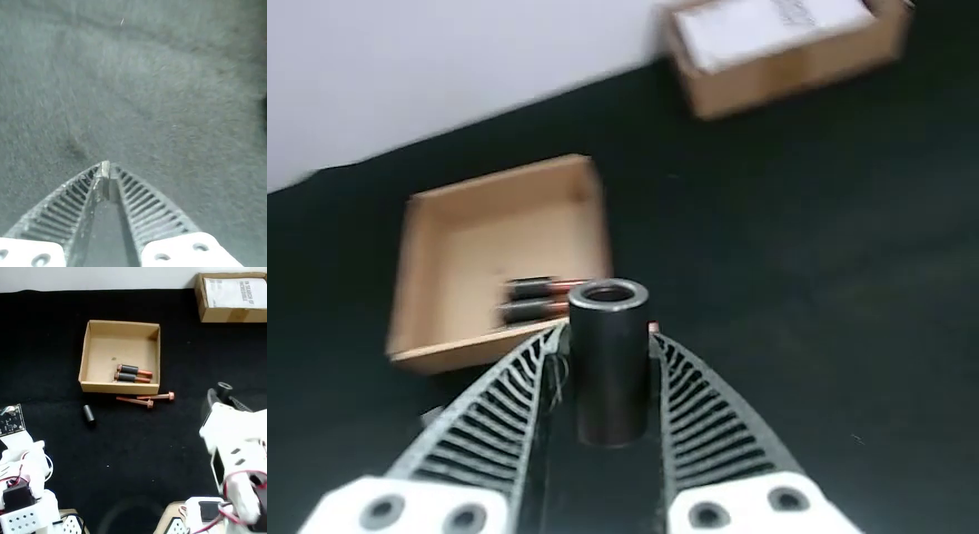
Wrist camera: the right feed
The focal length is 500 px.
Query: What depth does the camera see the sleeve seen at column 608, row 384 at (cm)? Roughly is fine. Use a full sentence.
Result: Relative to the camera, the sleeve seen at column 608, row 384 sits at a depth of 12 centimeters.
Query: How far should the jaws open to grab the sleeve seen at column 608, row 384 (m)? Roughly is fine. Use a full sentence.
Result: The width across the sleeve seen at column 608, row 384 works out to 0.02 meters.
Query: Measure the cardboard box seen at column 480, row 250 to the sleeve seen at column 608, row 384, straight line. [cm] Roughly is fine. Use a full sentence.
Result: Taking depth into account, the cardboard box seen at column 480, row 250 and the sleeve seen at column 608, row 384 are 37 centimeters apart.
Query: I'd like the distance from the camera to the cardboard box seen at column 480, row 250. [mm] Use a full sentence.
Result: The cardboard box seen at column 480, row 250 lies at roughly 466 millimeters from the camera.
